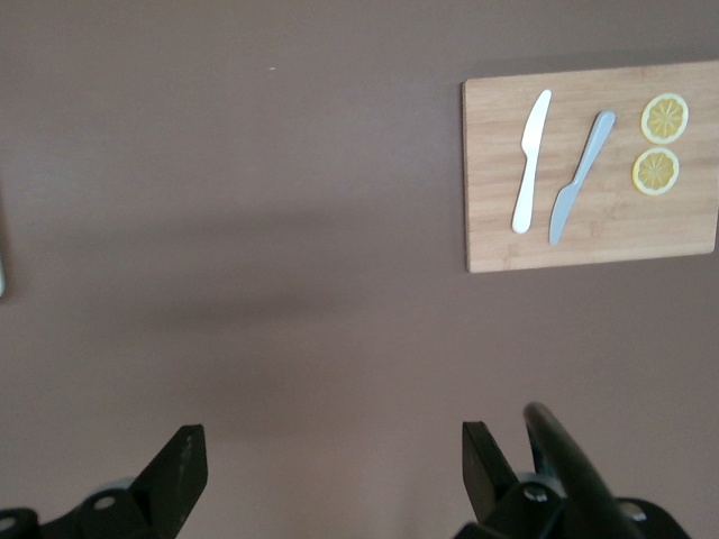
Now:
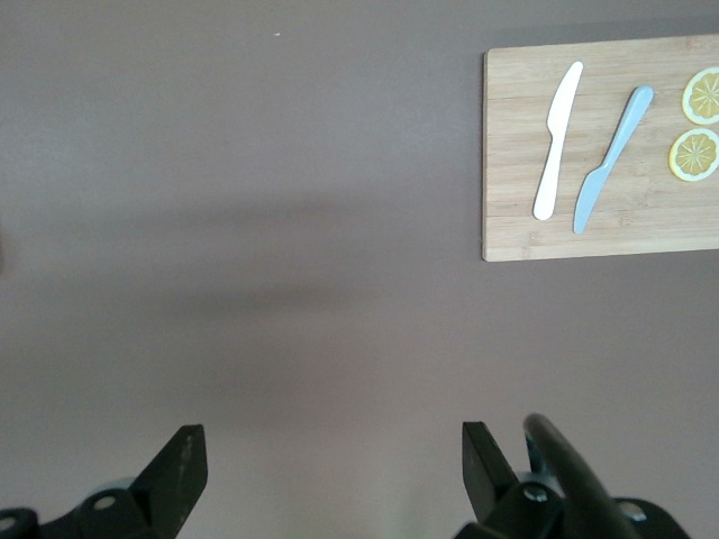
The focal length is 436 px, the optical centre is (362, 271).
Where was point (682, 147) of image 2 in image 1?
[643, 165]
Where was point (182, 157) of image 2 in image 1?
[185, 182]
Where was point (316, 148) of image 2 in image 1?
[310, 172]
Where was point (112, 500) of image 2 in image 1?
on the gripper
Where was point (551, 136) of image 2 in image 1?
[525, 156]
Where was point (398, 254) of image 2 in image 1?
[388, 267]
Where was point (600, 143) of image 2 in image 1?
[570, 162]
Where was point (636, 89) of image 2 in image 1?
[600, 113]
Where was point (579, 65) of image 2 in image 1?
[547, 93]
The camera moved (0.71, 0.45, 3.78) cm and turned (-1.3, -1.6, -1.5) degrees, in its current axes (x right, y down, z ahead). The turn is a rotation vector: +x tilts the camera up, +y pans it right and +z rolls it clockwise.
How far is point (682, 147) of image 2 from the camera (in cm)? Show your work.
Same point in image 1: (643, 165)
Lens distortion: small
Without the rotation = (643, 165) rotated by (1.3, 1.6, 1.5) degrees = (665, 160)
Disparity in x = 665 - 682 = -17 px
Pixels from centre = 665 - 362 = 303 px
Depth = (focal length * move right - pixels from centre * move ahead) / disparity = (436 * 0.71 - 303 * 3.78) / (-17) = (309.56 - 1145.34) / (-17) = -835.78 / (-17) = 49.2 cm
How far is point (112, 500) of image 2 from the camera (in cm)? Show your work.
Same point in image 1: it moves with the camera, so can't triangulate
Depth by eye ~ 10.4 cm
